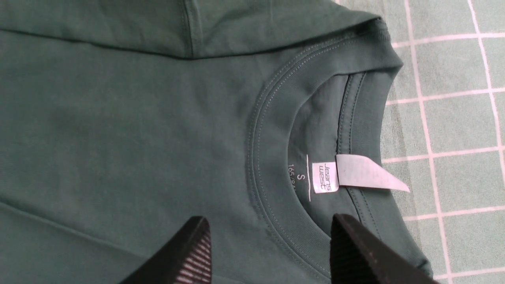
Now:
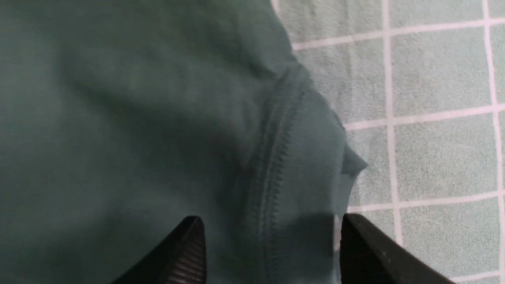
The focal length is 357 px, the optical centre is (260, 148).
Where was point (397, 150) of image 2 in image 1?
[417, 66]
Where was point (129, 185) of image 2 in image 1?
[246, 73]
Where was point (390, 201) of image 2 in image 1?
[415, 98]
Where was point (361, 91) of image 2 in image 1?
[392, 28]
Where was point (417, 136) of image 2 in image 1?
[429, 57]
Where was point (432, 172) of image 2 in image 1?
[441, 81]
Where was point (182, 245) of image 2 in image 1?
on the gripper
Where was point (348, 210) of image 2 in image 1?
[388, 103]
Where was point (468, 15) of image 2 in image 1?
out of view
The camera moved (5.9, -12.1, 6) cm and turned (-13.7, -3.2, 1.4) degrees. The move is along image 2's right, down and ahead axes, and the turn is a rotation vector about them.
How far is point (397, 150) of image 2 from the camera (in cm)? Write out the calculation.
Match in image 1: (417, 66)
Lens distortion: small
Corrected for the turn = (417, 66) rotated by (13.7, 3.2, -1.4) degrees = (454, -40)
Parallax in y = -40 - 150 = -190 px
Pixels from centre = -40 - 148 = -188 px
Depth = (focal length · move down - pixels from centre · move ahead) / parallax = (357 · (-12.1) - (-188) · 6) / (-190) = (-4319.7 - (-1128)) / (-190) = -3191.7 / (-190) = 16.8 cm
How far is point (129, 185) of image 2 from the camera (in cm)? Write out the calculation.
Match in image 1: (246, 73)
Lens distortion: small
Corrected for the turn = (246, 73) rotated by (13.7, 3.2, -1.4) degrees = (263, -23)
Parallax in y = -23 - 185 = -208 px
Pixels from centre = -23 - 148 = -171 px
Depth = (focal length · move down - pixels from centre · move ahead) / parallax = (357 · (-12.1) - (-171) · 6) / (-208) = (-4319.7 - (-1026)) / (-208) = -3293.7 / (-208) = 15.8 cm
